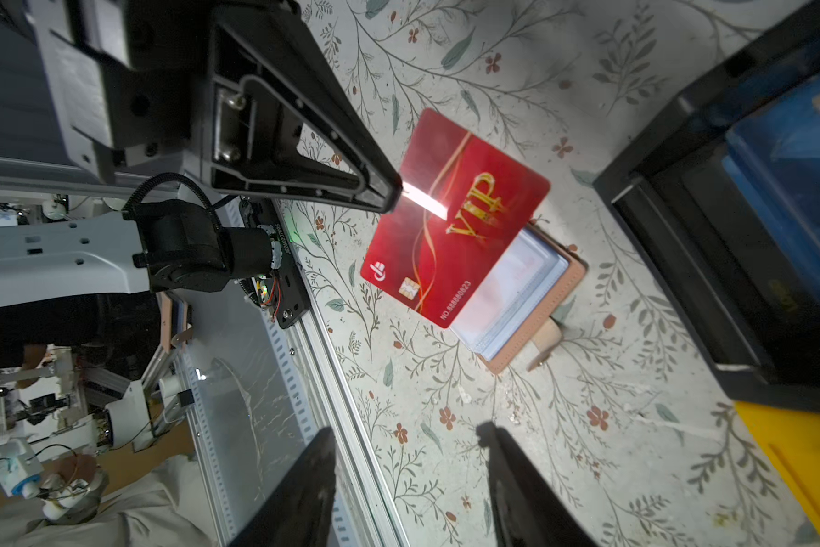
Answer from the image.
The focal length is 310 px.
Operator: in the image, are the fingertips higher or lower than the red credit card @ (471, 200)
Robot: lower
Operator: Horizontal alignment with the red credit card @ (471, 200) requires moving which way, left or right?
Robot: right
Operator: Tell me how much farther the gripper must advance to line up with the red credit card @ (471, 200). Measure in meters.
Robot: 0.060 m
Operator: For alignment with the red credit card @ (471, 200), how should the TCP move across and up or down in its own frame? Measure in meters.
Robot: right 0.021 m and up 0.056 m
